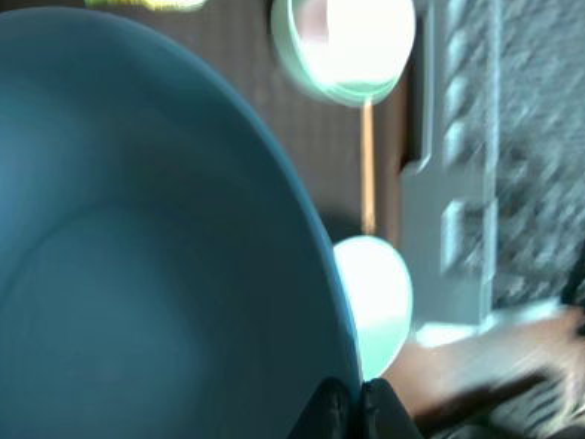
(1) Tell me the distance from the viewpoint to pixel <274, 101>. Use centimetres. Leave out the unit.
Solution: 38.6
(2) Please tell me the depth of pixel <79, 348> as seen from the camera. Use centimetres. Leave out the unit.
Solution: 15.2
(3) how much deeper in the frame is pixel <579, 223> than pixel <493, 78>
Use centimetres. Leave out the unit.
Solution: 24.7
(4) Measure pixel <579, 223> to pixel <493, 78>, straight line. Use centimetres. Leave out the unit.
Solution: 36.4
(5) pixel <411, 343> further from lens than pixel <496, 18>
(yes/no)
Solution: yes
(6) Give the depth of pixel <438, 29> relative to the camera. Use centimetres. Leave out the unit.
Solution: 42.9
